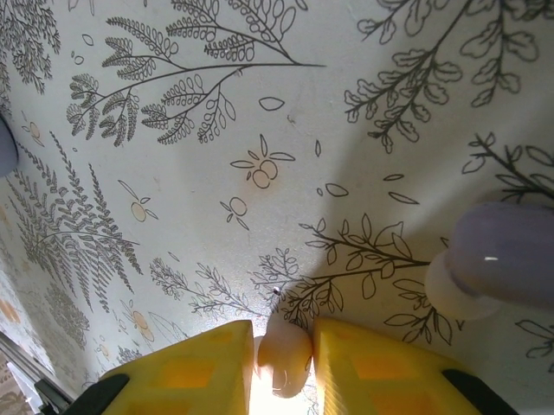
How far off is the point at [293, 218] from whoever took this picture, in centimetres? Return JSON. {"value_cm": 8.3}
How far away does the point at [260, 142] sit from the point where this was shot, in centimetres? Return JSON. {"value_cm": 8.0}
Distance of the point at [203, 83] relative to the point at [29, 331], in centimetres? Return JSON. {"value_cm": 38.9}
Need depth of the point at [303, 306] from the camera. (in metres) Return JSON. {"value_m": 0.093}
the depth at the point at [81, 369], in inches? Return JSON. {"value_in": 10.8}
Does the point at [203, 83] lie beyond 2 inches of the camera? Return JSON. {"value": true}
